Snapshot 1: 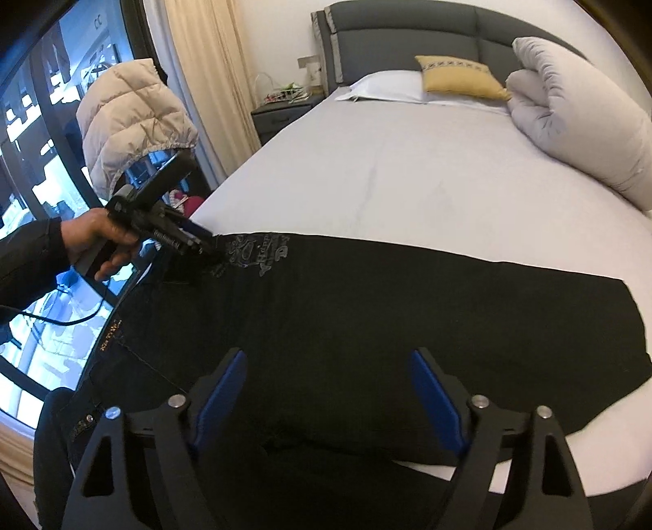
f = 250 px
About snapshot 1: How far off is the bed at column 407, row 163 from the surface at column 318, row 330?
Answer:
37.4 centimetres
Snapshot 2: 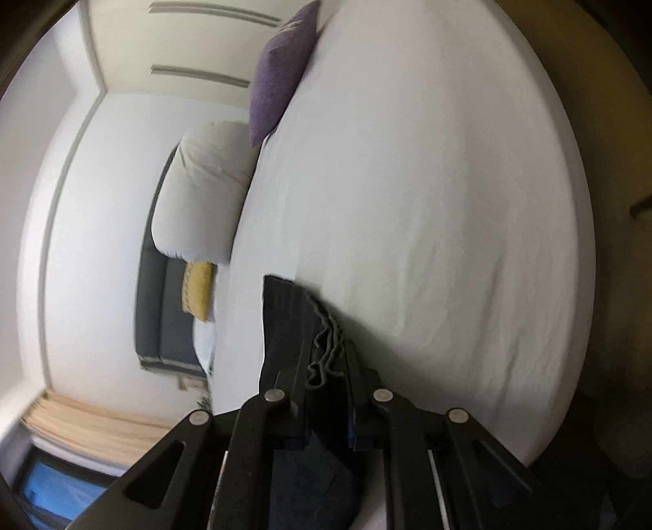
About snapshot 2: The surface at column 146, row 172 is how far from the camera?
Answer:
168.5 centimetres
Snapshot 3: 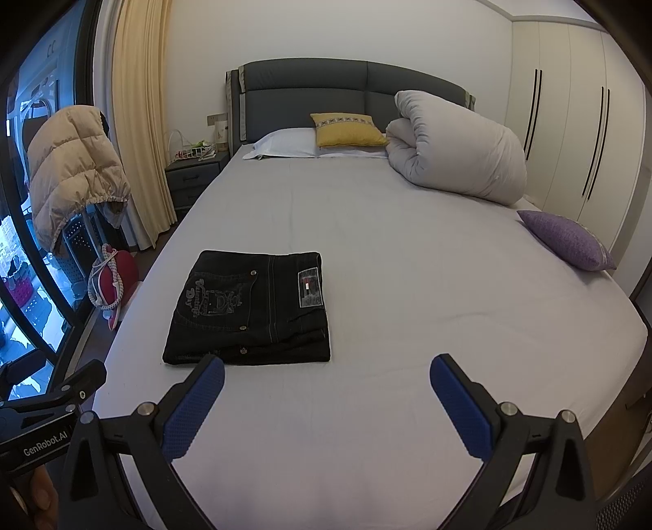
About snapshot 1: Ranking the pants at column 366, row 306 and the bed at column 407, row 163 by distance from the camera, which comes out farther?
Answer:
the bed
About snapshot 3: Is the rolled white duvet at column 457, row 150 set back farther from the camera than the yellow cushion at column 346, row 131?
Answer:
no
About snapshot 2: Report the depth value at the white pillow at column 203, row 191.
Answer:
85.2 centimetres
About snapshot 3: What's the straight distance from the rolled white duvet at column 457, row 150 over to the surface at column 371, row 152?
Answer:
65.7 centimetres
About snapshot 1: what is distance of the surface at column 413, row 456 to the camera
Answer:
14.1 centimetres
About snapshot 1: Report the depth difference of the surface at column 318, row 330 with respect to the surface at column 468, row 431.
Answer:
16.1 centimetres
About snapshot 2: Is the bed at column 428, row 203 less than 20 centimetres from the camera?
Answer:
yes
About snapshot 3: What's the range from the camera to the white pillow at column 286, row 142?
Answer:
132.2 centimetres
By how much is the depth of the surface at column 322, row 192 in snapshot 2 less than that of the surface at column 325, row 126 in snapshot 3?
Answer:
102.7 centimetres
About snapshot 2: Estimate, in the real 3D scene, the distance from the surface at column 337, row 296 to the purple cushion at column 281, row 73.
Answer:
59.7 centimetres
